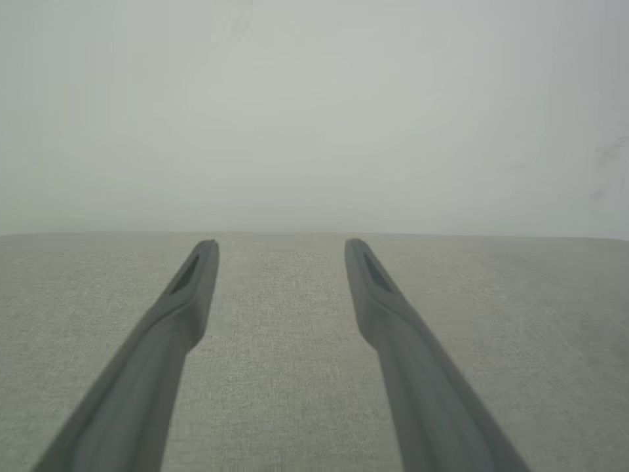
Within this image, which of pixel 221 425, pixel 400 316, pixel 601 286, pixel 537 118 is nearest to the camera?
pixel 400 316

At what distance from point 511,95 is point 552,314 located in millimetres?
412

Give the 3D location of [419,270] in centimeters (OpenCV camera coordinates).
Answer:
(12.1, 3.9, 38.2)

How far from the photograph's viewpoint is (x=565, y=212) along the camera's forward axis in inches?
27.82

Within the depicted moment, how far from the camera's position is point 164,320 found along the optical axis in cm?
7.0

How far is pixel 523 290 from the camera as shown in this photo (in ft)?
1.197

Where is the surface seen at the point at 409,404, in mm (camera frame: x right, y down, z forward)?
(18, 32, 63)

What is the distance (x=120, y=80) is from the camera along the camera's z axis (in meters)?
0.455

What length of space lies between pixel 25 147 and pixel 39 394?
47.3 cm

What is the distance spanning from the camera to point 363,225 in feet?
2.116

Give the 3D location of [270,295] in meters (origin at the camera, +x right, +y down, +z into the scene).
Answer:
(-0.043, 0.059, 0.317)

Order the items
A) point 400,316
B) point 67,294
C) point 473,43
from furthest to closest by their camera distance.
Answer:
point 473,43, point 67,294, point 400,316

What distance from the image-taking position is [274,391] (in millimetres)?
228

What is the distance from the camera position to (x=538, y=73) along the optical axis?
55.2 centimetres

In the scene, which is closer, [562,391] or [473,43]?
[562,391]

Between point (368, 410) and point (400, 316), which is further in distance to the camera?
point (368, 410)

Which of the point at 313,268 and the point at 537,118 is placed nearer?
the point at 313,268

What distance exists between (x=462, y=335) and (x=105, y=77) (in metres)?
0.576

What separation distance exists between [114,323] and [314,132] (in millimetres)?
412

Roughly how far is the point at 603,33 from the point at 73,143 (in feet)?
2.987

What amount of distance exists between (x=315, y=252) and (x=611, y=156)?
0.676m

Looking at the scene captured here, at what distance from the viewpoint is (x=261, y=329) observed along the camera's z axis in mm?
277

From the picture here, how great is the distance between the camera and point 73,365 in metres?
0.225
